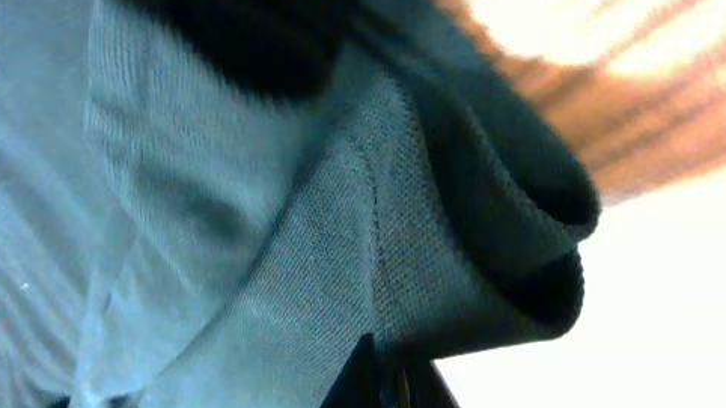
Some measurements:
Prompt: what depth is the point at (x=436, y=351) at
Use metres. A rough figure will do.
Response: Roughly 0.10 m from the viewpoint.

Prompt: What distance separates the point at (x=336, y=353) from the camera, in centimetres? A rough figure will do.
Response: Looks like 14 cm.

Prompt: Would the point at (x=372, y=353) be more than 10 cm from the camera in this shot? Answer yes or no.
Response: No

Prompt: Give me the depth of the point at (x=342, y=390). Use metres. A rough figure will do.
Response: Roughly 0.07 m from the viewpoint.

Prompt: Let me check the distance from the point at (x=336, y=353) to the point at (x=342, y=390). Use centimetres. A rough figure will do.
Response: approx 7 cm

